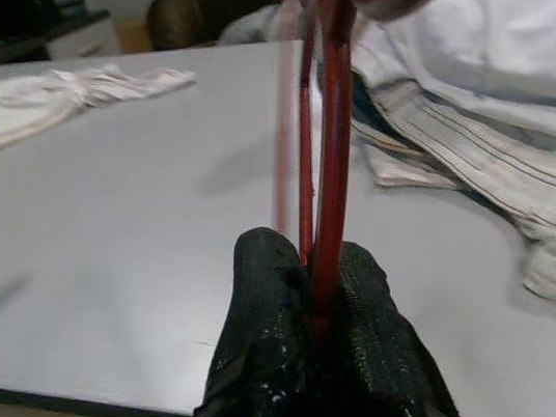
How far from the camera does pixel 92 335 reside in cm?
22.4

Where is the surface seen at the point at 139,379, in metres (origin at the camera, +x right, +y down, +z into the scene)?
(-0.066, 0.081, 0.198)

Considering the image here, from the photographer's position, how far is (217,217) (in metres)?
0.303

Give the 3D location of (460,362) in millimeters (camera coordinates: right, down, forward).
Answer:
(80, 68, 184)

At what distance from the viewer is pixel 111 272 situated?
0.266m

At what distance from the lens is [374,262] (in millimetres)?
81

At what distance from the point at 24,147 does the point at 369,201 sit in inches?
14.94

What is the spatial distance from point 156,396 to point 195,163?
227mm

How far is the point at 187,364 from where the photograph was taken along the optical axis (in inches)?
7.98

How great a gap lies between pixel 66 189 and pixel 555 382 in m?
0.366

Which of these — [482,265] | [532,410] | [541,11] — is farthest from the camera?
[541,11]

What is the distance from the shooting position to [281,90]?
1.677 ft

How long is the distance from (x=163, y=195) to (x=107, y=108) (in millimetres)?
256

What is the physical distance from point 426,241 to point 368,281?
0.194 metres

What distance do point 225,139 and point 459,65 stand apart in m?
0.213

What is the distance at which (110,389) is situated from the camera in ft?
0.640

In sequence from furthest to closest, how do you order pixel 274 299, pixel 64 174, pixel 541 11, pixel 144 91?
pixel 144 91, pixel 64 174, pixel 541 11, pixel 274 299

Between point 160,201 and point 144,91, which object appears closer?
point 160,201

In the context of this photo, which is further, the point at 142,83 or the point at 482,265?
the point at 142,83

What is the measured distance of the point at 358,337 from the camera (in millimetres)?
62

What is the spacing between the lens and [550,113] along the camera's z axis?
28.3 cm

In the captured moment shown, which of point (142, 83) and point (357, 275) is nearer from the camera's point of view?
point (357, 275)

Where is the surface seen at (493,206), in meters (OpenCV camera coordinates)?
(0.139, -0.001, 0.273)
